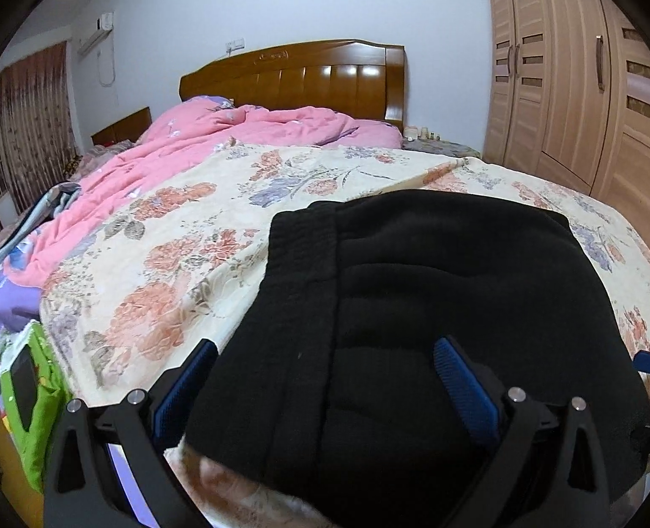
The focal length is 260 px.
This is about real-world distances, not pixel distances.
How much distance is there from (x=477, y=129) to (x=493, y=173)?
1467 mm

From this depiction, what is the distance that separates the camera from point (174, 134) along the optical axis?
0.982 m

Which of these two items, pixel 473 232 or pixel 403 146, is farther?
pixel 403 146

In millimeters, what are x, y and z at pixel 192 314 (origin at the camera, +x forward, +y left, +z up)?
(185, 105, -40)

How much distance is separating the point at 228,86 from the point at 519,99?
1.925 metres

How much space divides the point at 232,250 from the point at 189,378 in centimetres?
19.1

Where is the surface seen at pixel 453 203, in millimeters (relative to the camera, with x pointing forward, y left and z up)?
(166, -91, 44)

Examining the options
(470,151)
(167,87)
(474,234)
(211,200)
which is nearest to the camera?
(474,234)

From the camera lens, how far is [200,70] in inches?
60.34

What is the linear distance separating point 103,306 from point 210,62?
7.499ft

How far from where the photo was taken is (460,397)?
0.245 ft

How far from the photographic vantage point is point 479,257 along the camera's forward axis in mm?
144

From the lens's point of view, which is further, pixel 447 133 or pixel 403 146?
pixel 447 133

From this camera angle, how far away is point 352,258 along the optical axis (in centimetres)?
13.9

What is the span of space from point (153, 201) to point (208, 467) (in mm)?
392

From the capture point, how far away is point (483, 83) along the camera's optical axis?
118.3 cm

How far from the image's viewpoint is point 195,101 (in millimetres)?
1372

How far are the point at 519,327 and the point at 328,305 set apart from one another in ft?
0.350

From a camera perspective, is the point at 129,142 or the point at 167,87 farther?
the point at 129,142

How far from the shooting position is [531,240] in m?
0.153

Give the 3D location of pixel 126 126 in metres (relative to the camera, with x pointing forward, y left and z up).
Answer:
(2.038, 2.292, 1.609)

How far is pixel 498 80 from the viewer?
3.418 feet

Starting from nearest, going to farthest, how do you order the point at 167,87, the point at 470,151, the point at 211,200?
the point at 211,200 < the point at 470,151 < the point at 167,87
